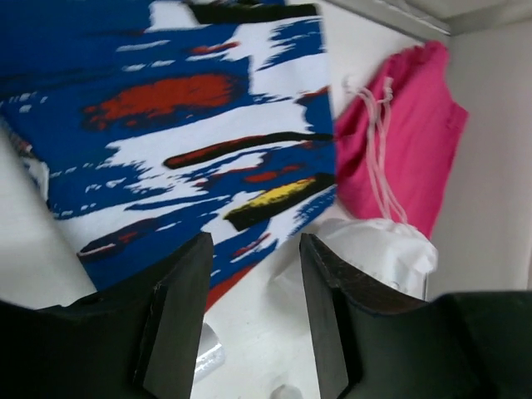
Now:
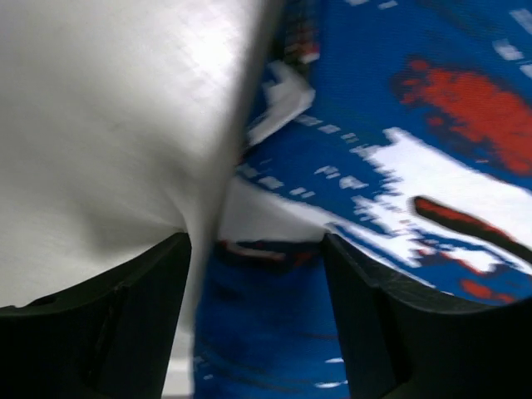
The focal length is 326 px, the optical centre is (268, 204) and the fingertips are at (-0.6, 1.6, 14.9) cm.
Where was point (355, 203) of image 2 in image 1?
[129, 188]
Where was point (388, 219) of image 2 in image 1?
[158, 182]
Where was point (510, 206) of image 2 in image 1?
[239, 121]
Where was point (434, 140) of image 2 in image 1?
[141, 130]
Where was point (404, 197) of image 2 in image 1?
[157, 166]
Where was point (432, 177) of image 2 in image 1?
[164, 145]
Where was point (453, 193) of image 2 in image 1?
[188, 142]
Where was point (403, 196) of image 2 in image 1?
[156, 166]
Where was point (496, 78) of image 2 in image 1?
[142, 81]
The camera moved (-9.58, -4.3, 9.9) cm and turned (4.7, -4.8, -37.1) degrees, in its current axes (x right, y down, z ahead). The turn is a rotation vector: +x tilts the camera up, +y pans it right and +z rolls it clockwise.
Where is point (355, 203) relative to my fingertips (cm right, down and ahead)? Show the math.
Match in image 1: (129, 188)
Lens distortion: small
Corrected for the turn = (129, 188) rotated by (-4.7, 4.8, 37.1) degrees = (188, 144)
Parallax in x = 188 - 355 = -167 px
Pixels from centre = 188 - 268 = -80 px
Depth = (focal length * move right - pixels from centre * move ahead) / parallax = (326 * (-9.58) - (-80) * 9.9) / (-167) = (-3123.08 - (-792)) / (-167) = -2331.08 / (-167) = 14.0 cm
Right of the camera = (x - centre x) * depth / focal length = (355 - 268) * 14.0 / 326 = 3.7 cm
Down from the camera = (y - centre y) * depth / focal length = (203 - 204) * 14.0 / 326 = 0.0 cm
Offset = (right, down, depth) - fingertips = (3.7, 0.0, 14.0) - (-0.6, 1.6, 14.9) = (4.3, -1.6, -0.9) cm
If I closed now, would that point be between the fingertips? maybe
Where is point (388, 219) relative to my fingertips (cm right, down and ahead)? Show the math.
Match in image 1: (158, 182)
Lens distortion: small
Corrected for the turn = (158, 182) rotated by (-4.7, 4.8, 37.1) degrees = (213, 156)
Parallax in x = 213 - 388 = -175 px
Pixels from centre = 213 - 268 = -55 px
Depth = (focal length * move right - pixels from centre * move ahead) / parallax = (326 * (-9.58) - (-55) * 9.9) / (-175) = (-3123.08 - (-544.5)) / (-175) = -2578.58 / (-175) = 14.7 cm
Right of the camera = (x - centre x) * depth / focal length = (388 - 268) * 14.7 / 326 = 5.4 cm
Down from the camera = (y - centre y) * depth / focal length = (219 - 204) * 14.7 / 326 = 0.7 cm
Offset = (right, down, depth) - fingertips = (5.4, 0.7, 14.7) - (-0.6, 1.6, 14.9) = (6.0, -0.9, -0.2) cm
If I closed now, would that point be between the fingertips? no
